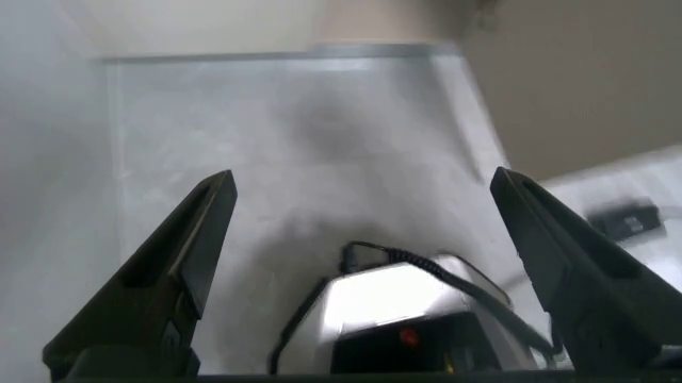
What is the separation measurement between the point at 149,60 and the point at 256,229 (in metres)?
0.437

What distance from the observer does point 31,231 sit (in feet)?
1.436

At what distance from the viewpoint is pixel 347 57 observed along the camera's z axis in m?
0.894

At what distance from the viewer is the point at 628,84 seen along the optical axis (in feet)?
1.778

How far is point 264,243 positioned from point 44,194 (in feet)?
1.306

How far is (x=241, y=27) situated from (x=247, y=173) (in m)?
0.303

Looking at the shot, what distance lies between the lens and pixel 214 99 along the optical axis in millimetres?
792

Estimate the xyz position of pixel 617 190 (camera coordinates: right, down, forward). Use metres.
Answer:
(0.810, -0.009, 1.001)

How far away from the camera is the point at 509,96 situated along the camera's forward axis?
0.751m

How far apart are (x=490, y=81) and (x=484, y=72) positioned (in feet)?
0.089

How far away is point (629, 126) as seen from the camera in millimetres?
557

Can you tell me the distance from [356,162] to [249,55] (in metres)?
0.352

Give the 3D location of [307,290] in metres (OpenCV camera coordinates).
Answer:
(-0.069, 0.215, 0.774)

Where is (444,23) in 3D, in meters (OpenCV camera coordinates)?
(0.256, -0.410, 0.835)

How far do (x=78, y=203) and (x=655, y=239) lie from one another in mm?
1412

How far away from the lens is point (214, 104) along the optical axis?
0.791 metres

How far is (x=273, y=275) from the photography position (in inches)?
30.13

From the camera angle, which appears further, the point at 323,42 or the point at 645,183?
the point at 645,183

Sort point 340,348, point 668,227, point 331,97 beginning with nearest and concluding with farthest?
1. point 340,348
2. point 331,97
3. point 668,227

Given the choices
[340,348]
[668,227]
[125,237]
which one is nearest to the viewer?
[340,348]

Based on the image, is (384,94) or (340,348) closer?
(340,348)

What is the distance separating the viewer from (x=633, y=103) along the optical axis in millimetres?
543
